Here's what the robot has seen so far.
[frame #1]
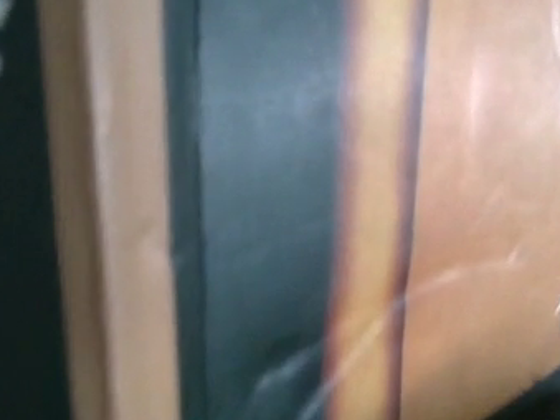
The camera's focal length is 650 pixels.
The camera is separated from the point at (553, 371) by 8.5 cm.
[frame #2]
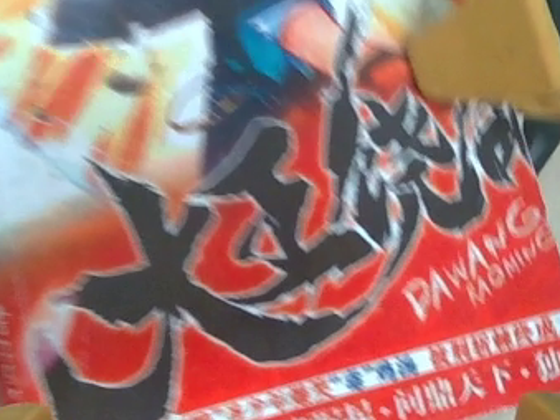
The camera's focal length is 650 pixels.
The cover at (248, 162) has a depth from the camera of 16.4 cm.
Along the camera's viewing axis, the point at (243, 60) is 16.5 cm out.
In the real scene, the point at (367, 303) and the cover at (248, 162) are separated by 4.6 cm, point to point.
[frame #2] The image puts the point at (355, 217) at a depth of 16.5 cm.
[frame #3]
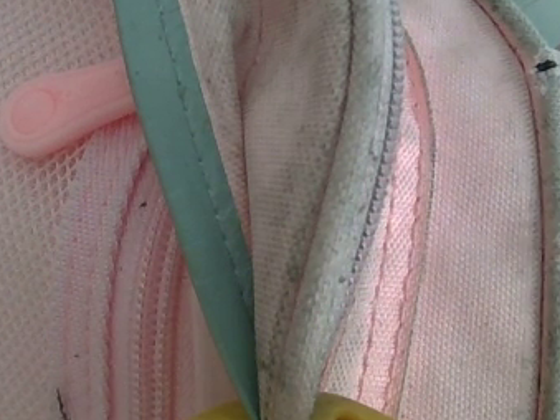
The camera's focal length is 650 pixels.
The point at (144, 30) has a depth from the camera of 9.8 cm.
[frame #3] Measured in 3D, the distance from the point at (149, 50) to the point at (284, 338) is 4.8 cm.
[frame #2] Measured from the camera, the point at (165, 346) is 16.0 cm away.
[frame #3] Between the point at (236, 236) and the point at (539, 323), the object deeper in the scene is the point at (539, 323).
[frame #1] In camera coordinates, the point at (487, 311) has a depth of 7.1 cm.
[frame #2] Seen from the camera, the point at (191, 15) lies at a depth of 16.5 cm.
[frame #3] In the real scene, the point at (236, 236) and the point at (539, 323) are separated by 6.4 cm, point to point.
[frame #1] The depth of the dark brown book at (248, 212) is 4.6 cm.
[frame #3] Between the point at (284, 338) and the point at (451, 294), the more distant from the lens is the point at (451, 294).
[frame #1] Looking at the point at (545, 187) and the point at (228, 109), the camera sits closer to the point at (228, 109).
